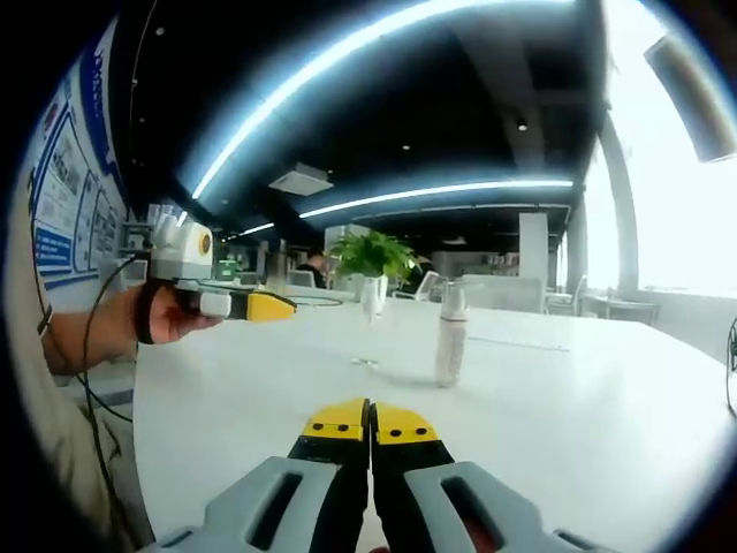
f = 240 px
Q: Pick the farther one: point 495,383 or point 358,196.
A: point 358,196
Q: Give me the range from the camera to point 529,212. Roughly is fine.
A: 4.2 m
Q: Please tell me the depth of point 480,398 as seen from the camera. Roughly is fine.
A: 0.2 m
